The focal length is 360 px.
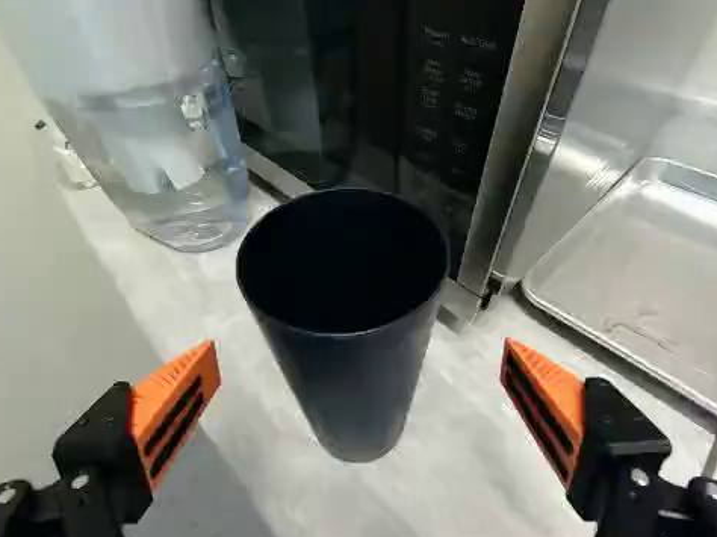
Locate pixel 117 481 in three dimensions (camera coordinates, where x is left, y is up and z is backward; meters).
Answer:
(0.074, -0.066, -0.110)

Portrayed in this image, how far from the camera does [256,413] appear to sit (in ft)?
0.902

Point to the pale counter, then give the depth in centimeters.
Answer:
[465, 451], 24.8 centimeters

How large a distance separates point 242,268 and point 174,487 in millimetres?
193

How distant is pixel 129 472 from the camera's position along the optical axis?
11.3cm

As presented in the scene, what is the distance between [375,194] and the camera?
0.585 ft

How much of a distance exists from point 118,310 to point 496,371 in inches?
13.90

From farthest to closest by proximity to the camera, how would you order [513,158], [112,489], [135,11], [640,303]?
[640,303]
[135,11]
[513,158]
[112,489]

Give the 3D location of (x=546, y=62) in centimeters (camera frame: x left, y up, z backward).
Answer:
(-7.9, 8.6, -15.0)

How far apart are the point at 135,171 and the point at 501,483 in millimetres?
387

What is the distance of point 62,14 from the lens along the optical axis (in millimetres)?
222

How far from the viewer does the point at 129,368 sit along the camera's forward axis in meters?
0.311

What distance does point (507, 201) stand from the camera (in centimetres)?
20.1

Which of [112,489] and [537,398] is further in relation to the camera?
[537,398]

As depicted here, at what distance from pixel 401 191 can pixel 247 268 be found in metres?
0.143

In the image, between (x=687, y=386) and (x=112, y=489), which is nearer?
(x=112, y=489)

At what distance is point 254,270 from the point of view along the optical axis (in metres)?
0.161

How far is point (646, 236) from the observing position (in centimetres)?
37.9
